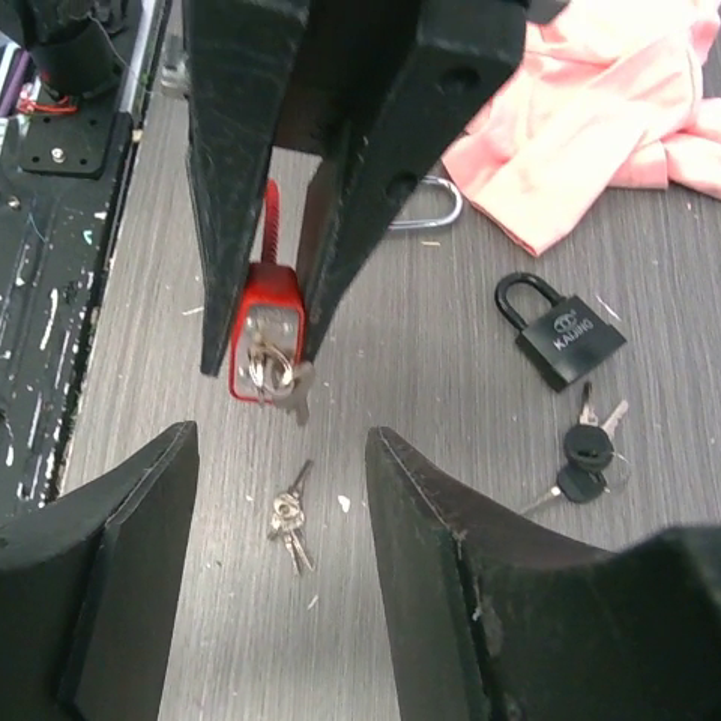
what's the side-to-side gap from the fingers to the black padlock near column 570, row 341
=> 7.5 inches right.
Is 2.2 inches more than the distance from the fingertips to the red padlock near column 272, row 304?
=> Yes.
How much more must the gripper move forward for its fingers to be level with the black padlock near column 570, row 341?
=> ~7.3 inches.
